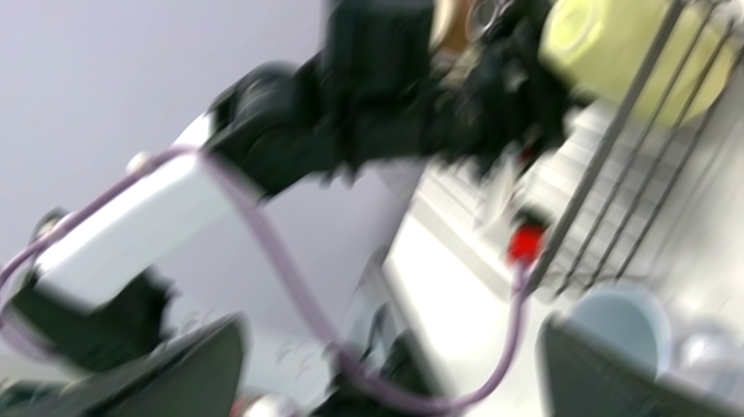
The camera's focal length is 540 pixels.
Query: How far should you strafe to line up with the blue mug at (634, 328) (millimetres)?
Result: 155 right
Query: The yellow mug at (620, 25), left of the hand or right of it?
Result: right
